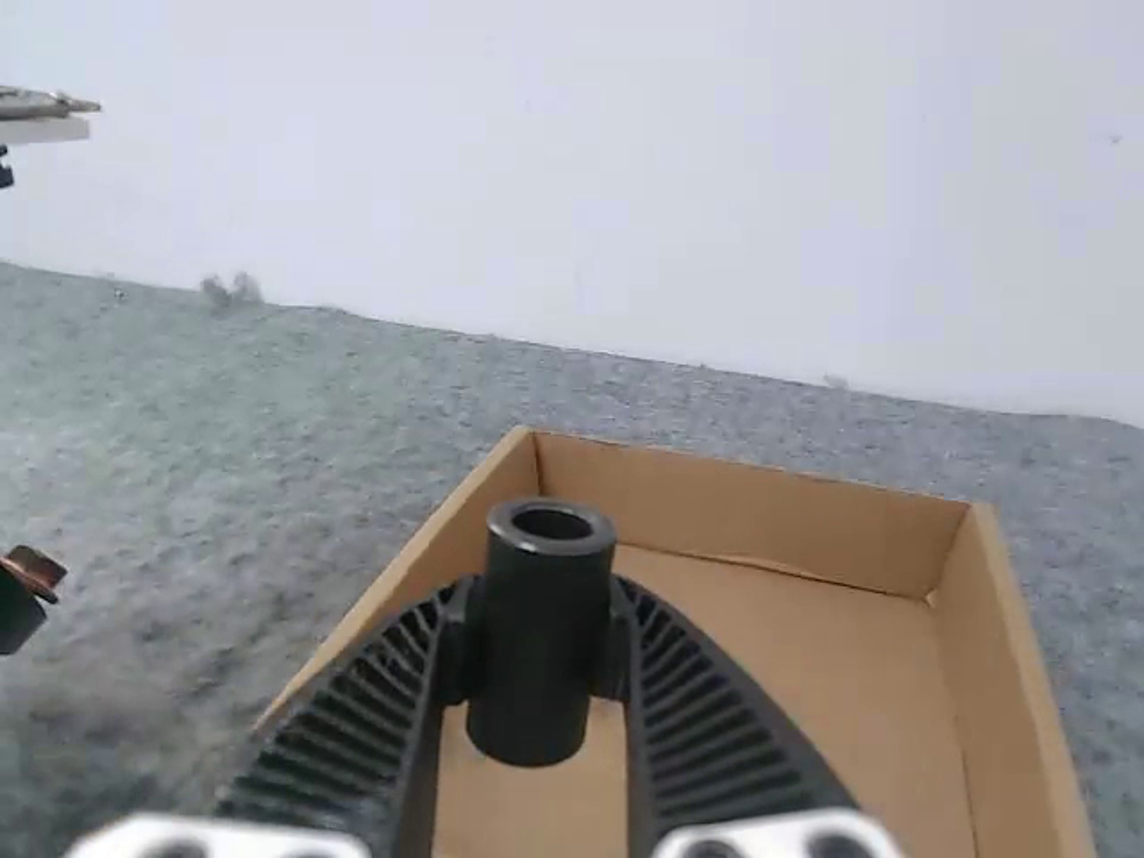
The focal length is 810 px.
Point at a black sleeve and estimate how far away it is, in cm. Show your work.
Position in the image: (537, 628)
Edge pixels: (521, 766), (557, 502)
Size in pixels = √((557 − 521)² + (766 − 502)²) = 266 px
Actual size ≈ 3.8 cm
Depth = focal length × actual size / size in pixels = 810 × 3.8 / 266 = 11.6 cm
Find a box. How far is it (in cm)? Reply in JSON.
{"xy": [749, 479], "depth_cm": 26.3}
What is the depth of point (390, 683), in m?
0.096
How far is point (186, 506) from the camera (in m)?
0.302
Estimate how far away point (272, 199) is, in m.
0.446
